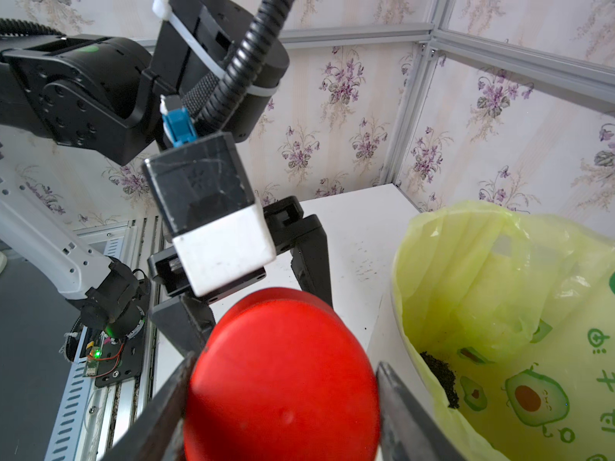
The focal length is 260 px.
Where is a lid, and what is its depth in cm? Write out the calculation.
Pixel: (282, 371)
Opposite edges: (191, 374), (374, 374)
Size in the image = 374 - 191 = 183 px
Physical size ≈ 5.9 cm
Depth = focal length · physical size / size in the image = 260 · 5.9 / 183 = 8.4 cm
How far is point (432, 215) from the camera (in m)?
0.281
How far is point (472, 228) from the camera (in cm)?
29.8
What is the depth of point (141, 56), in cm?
19.4
